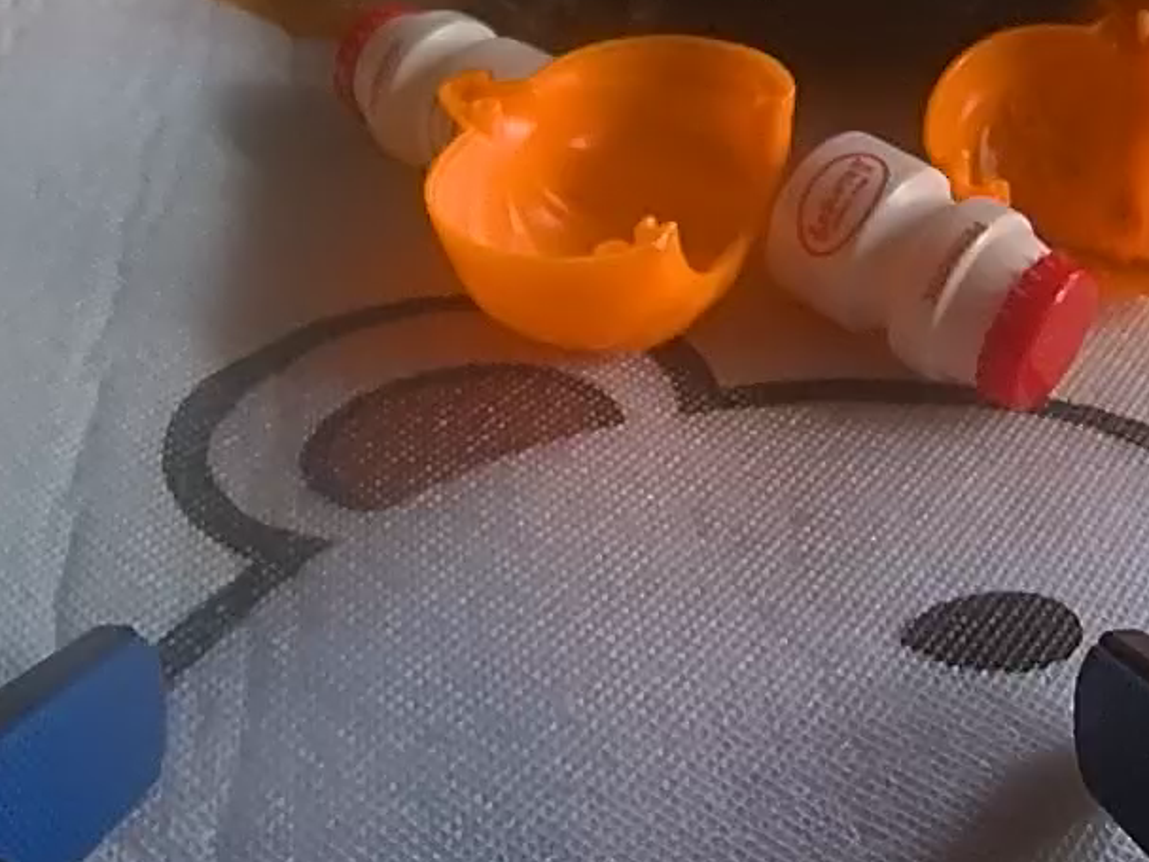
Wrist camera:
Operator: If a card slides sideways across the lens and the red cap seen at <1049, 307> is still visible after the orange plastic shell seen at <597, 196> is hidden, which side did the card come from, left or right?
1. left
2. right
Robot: 1
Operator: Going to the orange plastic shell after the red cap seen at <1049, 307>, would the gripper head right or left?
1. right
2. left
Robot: 2
